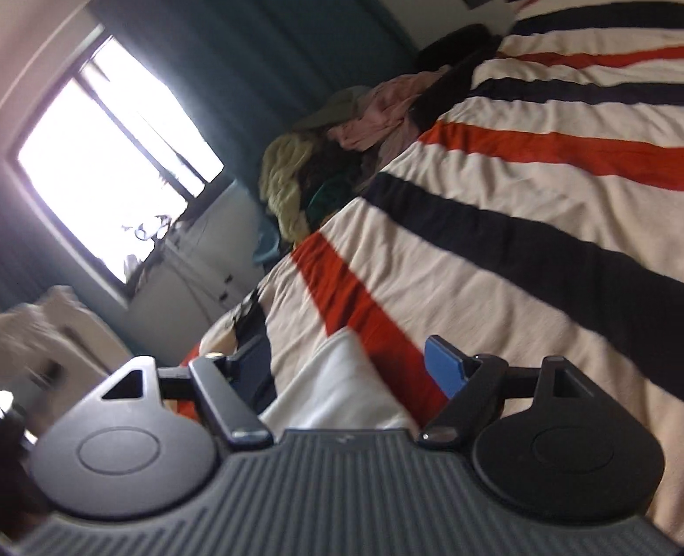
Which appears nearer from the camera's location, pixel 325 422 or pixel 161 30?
pixel 325 422

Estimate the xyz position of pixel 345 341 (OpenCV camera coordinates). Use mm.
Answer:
(3, 74, 377)

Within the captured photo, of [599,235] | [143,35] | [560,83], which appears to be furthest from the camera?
[143,35]

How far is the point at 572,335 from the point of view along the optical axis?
0.219 m

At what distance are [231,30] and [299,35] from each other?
40.4cm

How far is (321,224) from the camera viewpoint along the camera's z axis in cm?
139.6

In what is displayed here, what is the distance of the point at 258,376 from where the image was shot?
53.6 cm

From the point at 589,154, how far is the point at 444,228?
0.248 metres

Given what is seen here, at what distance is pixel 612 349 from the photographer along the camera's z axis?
0.184 m

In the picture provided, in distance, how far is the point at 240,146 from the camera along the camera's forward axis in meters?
1.599

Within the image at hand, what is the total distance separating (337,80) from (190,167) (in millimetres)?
1012

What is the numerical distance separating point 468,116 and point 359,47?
143.9 centimetres

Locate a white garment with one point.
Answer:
(39,334)

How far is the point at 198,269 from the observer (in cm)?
170.7

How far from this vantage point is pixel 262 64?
148.8 centimetres

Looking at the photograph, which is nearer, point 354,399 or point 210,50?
point 354,399

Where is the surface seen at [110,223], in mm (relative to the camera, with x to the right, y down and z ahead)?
(-1501, -340, 1707)

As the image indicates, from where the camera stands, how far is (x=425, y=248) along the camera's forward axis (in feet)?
1.542

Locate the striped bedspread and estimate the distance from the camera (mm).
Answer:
(517, 263), 315 mm
